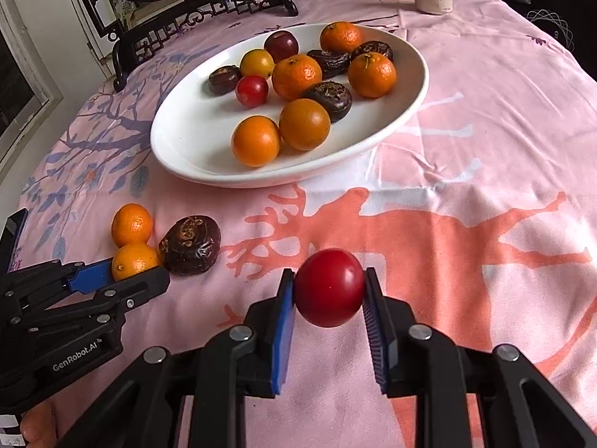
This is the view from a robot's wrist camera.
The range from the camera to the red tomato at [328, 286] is 0.104 m.
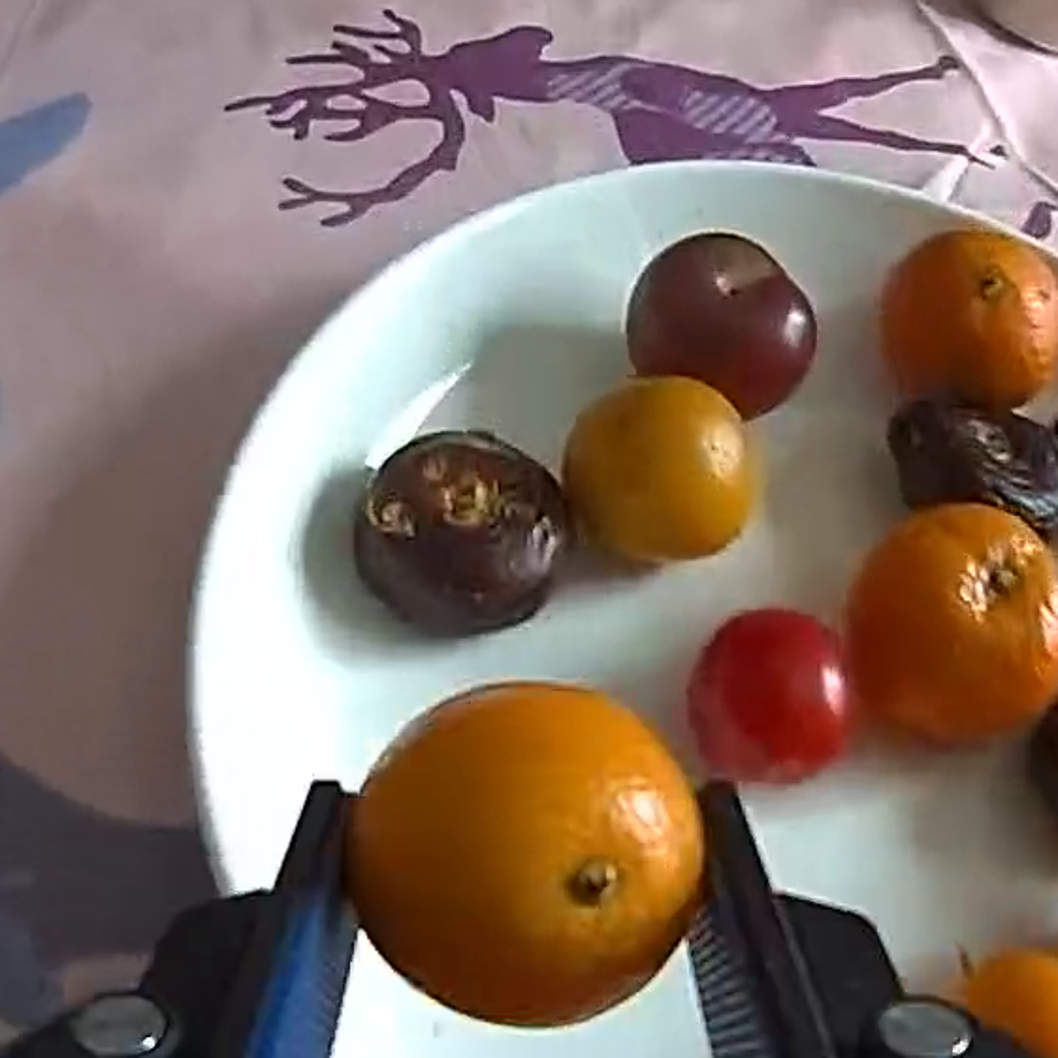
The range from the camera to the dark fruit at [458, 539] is 0.206 m.
